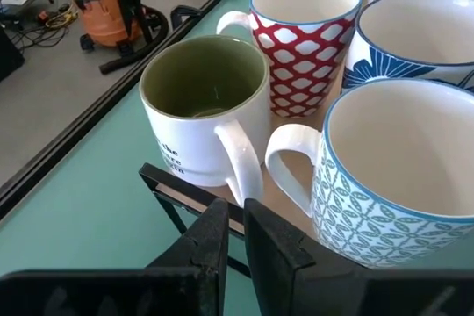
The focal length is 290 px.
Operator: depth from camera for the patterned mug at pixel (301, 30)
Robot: It's 0.193 metres away.
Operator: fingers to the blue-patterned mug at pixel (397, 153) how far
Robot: The blue-patterned mug at pixel (397, 153) is 0.117 metres away.
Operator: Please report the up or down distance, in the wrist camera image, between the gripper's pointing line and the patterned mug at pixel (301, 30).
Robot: 0.073 metres up relative to the gripper axis.
